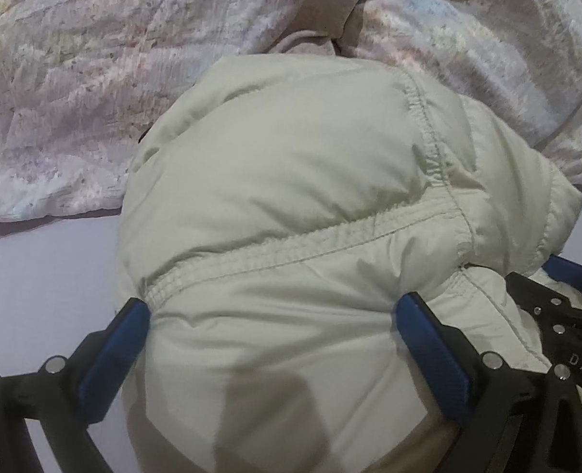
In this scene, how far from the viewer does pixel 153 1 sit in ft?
0.445

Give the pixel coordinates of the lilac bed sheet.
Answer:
(11, 285)

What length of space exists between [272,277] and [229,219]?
0.024 metres

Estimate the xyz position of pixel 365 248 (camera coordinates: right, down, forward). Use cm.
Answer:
(2.6, 0.4, 10.2)

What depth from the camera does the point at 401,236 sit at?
0.105 m

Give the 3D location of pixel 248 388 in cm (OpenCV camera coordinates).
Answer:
(-1.3, 5.0, 8.6)

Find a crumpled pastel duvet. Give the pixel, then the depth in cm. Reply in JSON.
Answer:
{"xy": [84, 50], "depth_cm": 13.8}

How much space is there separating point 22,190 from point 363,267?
280mm

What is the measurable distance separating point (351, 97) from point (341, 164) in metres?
0.032

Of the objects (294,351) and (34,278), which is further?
(34,278)

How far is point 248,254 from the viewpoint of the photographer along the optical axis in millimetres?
96

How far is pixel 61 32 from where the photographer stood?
0.400 ft

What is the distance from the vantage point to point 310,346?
92 mm

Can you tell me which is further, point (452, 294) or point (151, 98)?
point (151, 98)

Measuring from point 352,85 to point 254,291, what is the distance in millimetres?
90

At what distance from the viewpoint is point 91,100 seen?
16.0 cm

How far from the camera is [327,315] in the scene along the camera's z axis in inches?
3.76

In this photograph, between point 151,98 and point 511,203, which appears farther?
point 151,98

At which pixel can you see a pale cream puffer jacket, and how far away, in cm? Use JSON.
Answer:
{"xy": [300, 203], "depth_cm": 9.8}

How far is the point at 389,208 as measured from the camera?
0.355ft
